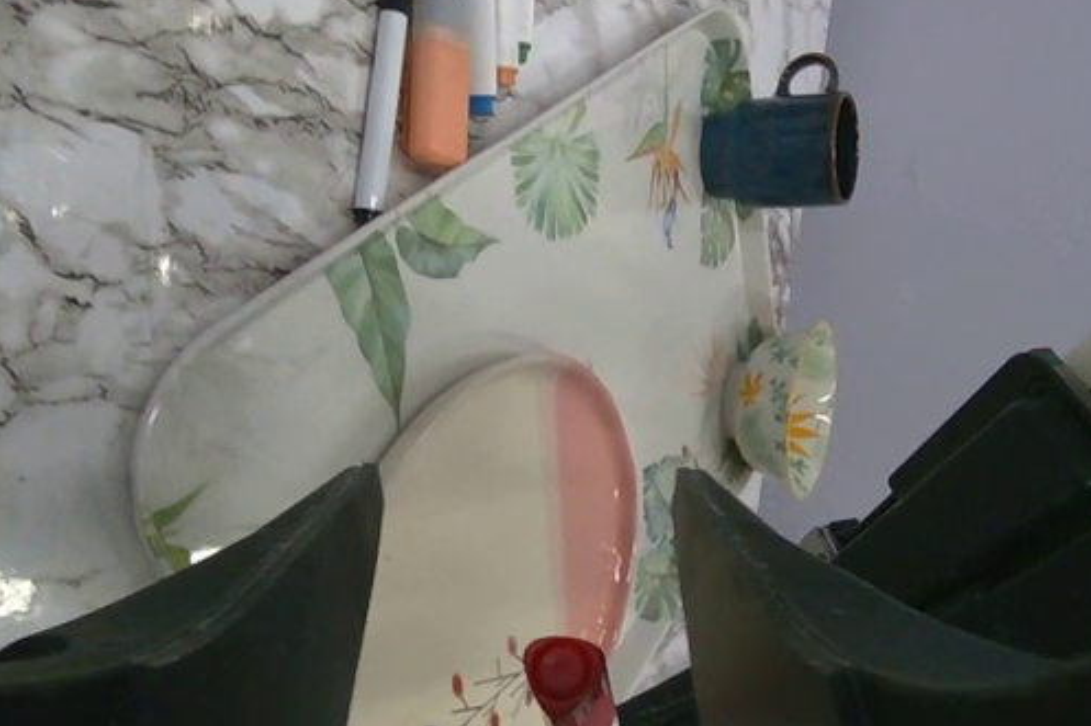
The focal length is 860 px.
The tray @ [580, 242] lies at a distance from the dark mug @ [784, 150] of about 6.0 inches.
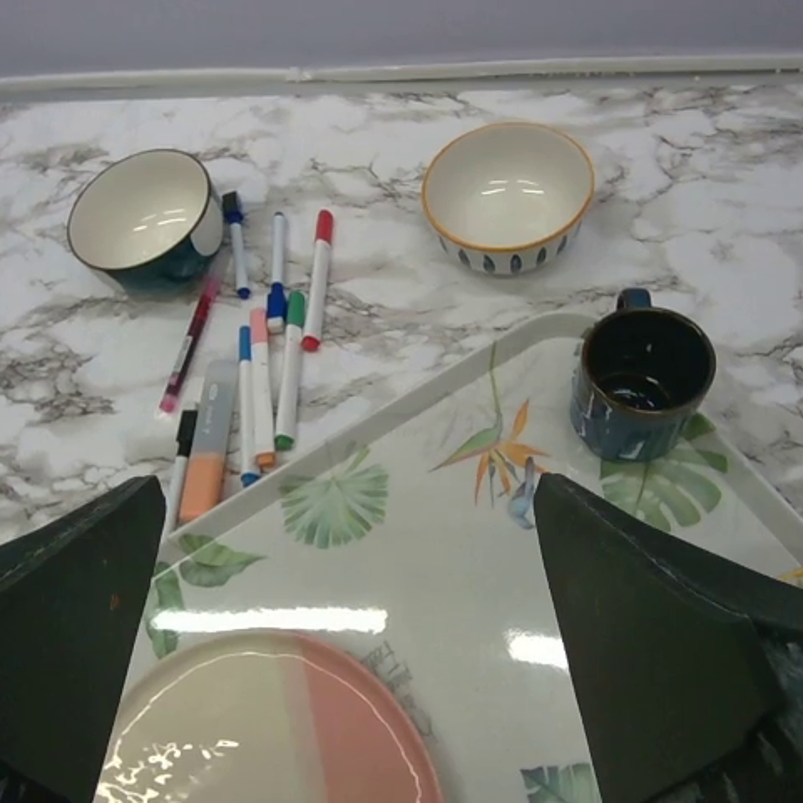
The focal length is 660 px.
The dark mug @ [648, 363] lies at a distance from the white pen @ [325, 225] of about 10.5 inches.
